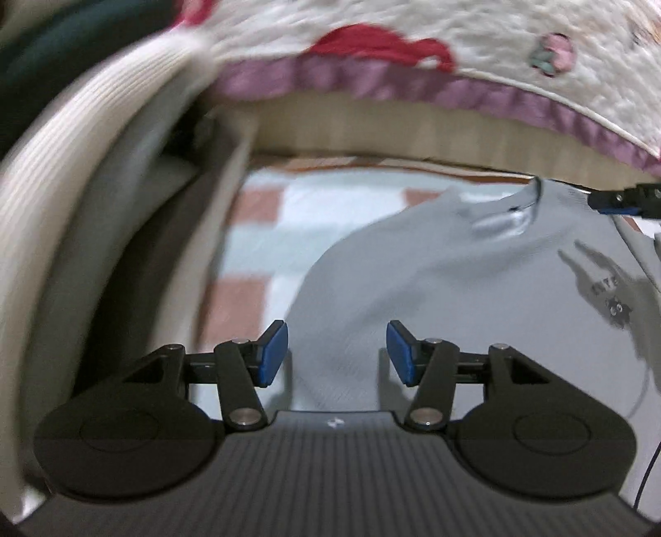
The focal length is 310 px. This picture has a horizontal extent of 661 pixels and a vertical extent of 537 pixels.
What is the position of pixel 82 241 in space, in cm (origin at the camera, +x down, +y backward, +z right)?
(-1.1, -13.8, -15.0)

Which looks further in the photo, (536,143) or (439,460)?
(536,143)

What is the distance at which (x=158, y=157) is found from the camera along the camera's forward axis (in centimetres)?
22.3

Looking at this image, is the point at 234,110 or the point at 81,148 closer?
the point at 81,148

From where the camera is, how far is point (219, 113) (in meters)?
0.291

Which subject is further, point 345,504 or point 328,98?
point 328,98

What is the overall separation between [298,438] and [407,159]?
370 millimetres

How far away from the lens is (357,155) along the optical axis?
1.195ft

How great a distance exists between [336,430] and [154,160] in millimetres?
245

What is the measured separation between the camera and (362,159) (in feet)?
1.225

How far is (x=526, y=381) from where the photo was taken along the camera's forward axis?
7.6 cm

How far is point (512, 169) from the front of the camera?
36.0 centimetres

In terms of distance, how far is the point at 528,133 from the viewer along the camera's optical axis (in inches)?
12.21

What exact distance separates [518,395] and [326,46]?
0.322 m

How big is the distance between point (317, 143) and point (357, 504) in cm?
36.8

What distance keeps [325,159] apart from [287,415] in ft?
1.164

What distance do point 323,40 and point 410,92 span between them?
0.109m

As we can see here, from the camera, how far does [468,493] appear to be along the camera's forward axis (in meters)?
0.037

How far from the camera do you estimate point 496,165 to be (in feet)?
1.177

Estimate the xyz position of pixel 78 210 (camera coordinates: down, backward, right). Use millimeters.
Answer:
(-29, -131, -148)

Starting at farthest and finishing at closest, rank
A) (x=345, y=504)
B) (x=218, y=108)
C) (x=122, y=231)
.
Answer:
(x=218, y=108), (x=122, y=231), (x=345, y=504)

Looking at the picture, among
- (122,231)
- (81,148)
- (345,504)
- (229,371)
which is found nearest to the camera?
(345,504)

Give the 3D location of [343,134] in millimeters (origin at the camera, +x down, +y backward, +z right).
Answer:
(-149, -344, 10)
